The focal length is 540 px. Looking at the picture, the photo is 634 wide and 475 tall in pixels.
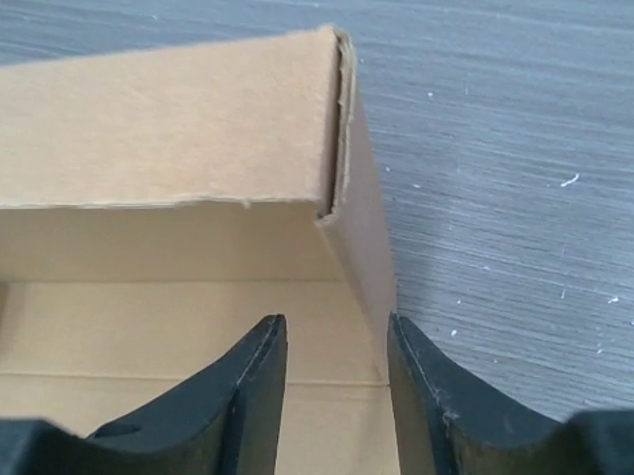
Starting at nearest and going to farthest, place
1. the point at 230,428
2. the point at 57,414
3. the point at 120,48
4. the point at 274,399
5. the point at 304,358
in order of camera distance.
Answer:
1. the point at 230,428
2. the point at 274,399
3. the point at 304,358
4. the point at 57,414
5. the point at 120,48

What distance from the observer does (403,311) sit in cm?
30.0

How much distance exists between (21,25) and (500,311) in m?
0.43

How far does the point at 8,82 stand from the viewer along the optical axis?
17.6cm

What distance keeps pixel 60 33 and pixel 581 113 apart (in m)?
0.39

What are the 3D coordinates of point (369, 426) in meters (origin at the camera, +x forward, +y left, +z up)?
(0.282, -0.029, -0.102)

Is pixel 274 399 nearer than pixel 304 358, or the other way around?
pixel 274 399

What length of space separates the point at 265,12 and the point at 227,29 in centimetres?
3.0

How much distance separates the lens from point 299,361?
0.990 feet

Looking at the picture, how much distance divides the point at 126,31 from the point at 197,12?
57mm

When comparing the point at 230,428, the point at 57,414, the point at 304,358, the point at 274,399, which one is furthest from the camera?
the point at 57,414

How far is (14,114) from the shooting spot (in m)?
0.17

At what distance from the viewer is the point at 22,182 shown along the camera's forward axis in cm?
15.7

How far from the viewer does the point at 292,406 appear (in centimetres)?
29.5

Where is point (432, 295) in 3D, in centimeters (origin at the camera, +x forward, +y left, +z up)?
(29.9, -6.6, -3.3)

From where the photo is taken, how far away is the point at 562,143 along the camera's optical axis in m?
0.31

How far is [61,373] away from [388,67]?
0.937 feet

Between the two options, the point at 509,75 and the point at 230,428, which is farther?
the point at 509,75

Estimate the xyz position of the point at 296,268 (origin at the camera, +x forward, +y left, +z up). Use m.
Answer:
(0.291, 0.011, -0.017)

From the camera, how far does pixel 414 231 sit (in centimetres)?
31.4

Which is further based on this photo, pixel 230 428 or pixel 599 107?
pixel 599 107

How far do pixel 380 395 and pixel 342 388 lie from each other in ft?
0.07

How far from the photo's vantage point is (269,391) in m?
0.12
